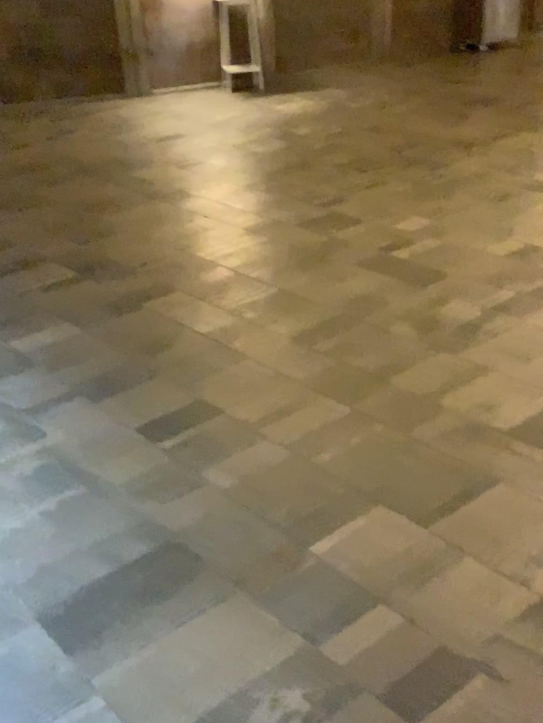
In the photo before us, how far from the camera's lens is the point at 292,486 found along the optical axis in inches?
138

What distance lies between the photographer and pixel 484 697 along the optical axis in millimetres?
2470

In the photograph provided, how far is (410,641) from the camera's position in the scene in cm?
270

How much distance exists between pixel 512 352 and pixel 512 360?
0.30 feet

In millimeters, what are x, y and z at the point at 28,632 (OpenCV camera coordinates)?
(-810, 904, 2836)

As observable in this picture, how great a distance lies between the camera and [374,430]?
12.7ft

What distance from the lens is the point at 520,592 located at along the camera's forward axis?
2860 millimetres

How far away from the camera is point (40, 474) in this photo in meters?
3.70

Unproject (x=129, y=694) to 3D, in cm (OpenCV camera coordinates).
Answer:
(-43, 101, 257)

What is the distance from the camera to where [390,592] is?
2.91 metres

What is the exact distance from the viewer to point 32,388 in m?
4.42

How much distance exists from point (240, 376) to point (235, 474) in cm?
88

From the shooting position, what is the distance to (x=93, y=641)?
2.78 metres

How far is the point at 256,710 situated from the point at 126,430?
5.84 ft

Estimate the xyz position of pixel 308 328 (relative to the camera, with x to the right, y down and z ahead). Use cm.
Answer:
(21, -19, 487)

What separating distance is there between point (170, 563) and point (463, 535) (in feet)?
3.56
